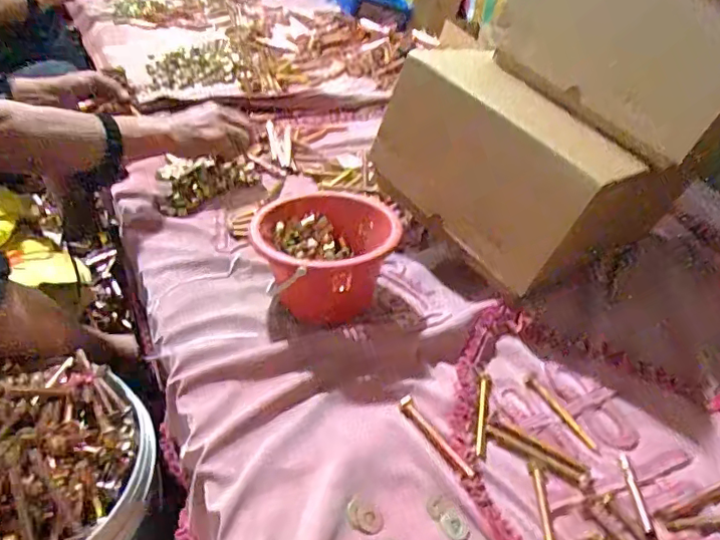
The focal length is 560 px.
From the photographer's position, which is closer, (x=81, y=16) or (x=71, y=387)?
(x=71, y=387)

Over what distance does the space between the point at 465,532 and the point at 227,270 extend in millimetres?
427

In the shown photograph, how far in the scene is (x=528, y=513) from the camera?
20.36 inches

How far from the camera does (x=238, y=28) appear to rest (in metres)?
1.470

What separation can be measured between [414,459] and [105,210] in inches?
29.82

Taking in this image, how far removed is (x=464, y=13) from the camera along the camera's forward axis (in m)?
1.583

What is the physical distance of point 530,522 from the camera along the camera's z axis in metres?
0.511

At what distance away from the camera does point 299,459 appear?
53.2 cm

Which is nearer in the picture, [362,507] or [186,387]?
[362,507]

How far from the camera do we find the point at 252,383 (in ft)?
1.972

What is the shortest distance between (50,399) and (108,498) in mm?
137

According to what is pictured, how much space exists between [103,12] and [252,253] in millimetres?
1112

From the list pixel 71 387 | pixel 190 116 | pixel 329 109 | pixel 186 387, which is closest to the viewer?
pixel 186 387

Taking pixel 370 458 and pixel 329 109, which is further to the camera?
pixel 329 109

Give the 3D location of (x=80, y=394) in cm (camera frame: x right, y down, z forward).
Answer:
(-33.8, 15.1, 65.6)

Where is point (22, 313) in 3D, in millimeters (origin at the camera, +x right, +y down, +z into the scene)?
(-491, 64, 787)

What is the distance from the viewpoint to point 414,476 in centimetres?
53.6

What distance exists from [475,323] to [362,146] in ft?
1.675

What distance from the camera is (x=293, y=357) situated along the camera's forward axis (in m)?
0.614

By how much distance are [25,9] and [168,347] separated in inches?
45.07

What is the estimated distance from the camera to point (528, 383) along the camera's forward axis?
64.9 centimetres

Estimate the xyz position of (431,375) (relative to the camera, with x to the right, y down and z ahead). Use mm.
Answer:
(80, 119, 631)

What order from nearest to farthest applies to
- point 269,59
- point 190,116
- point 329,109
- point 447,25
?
point 190,116
point 329,109
point 269,59
point 447,25
